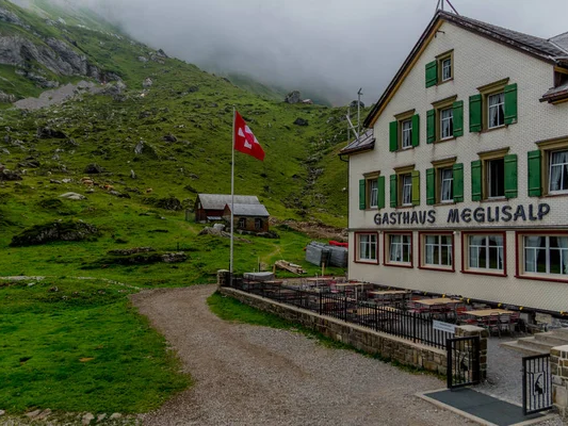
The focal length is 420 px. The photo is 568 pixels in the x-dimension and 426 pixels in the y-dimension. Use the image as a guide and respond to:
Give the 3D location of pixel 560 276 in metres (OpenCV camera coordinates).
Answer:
(11.85, 2.73, 17.88)

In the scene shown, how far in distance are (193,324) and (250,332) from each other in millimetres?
3363

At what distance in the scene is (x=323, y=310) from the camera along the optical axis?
19.2m

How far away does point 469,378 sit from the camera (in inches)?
460

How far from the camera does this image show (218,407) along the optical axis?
35.4ft

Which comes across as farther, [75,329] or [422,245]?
[422,245]

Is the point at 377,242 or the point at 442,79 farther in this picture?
the point at 377,242

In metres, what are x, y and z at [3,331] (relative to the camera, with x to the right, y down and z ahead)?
(-12.48, 5.30, 18.83)

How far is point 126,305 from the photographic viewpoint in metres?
25.0

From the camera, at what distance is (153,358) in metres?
15.0

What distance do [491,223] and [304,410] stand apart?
14.9m

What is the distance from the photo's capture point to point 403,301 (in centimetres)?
2360

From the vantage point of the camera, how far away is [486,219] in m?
21.1

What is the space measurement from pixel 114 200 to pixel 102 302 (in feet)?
151

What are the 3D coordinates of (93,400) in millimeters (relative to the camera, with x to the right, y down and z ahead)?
(-5015, 4947, 11089)

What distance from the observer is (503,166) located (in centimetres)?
2088

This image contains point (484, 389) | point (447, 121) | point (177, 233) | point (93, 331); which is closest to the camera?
point (484, 389)

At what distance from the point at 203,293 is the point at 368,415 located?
68.9ft

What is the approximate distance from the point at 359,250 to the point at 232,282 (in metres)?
9.51

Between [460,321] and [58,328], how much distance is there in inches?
731

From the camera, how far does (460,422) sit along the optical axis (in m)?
9.47

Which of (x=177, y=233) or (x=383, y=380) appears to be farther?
(x=177, y=233)

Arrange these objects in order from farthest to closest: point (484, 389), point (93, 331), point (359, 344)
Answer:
point (93, 331) > point (359, 344) > point (484, 389)
